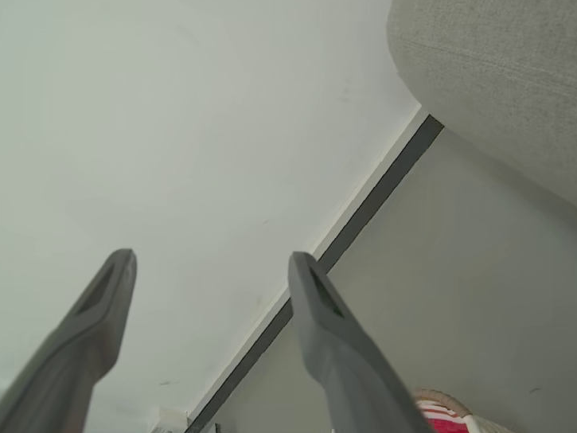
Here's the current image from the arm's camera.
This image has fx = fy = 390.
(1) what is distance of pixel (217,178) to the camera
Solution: 72.0 centimeters from the camera.
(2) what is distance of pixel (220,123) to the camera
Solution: 67.0 centimeters from the camera.
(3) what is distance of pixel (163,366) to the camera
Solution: 95.0 centimeters from the camera.
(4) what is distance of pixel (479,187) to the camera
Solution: 66.4 centimeters from the camera.
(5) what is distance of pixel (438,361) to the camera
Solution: 60.3 centimeters from the camera.
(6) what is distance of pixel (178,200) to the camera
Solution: 72.3 centimeters from the camera.
